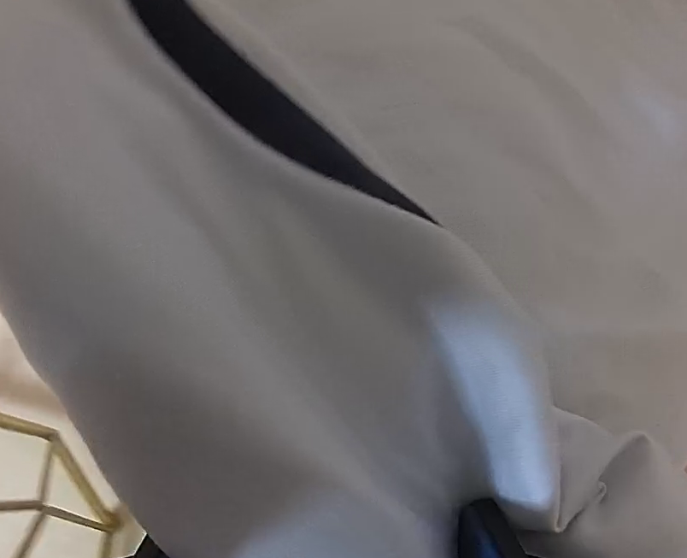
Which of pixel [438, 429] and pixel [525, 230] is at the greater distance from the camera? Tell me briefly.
Pixel [525, 230].

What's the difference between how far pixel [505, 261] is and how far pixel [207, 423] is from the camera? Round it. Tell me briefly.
7 cm, approximately.

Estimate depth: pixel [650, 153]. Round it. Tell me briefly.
17 cm, roughly.

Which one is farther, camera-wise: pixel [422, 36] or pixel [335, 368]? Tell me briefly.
Pixel [422, 36] is further.

